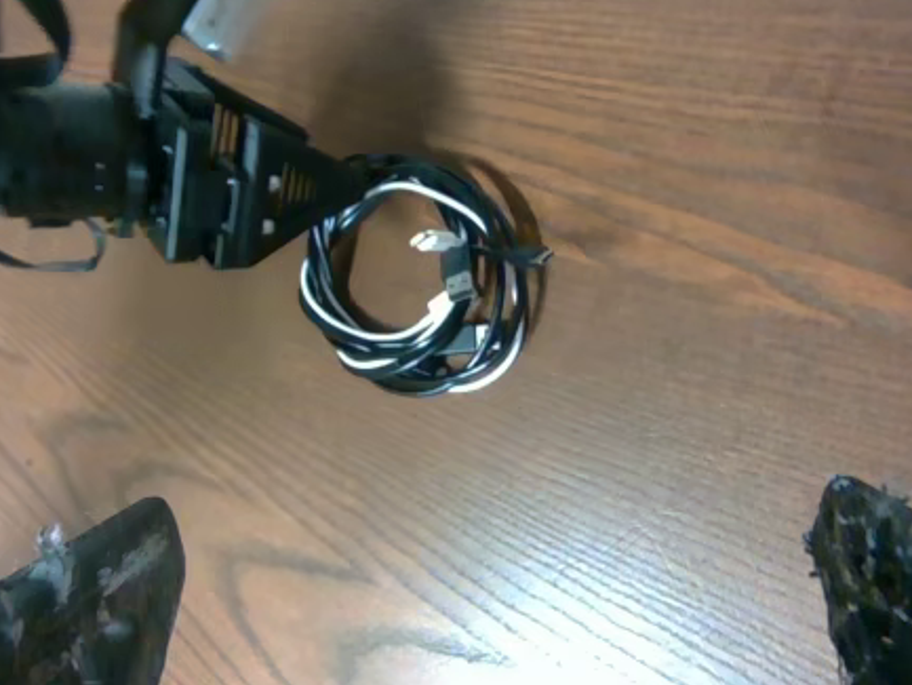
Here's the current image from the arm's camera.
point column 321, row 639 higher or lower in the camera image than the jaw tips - Lower
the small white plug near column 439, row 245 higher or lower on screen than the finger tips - Higher
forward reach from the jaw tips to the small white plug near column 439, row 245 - 25.3 cm
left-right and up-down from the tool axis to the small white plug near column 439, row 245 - Left by 2.1 cm, down by 4.1 cm
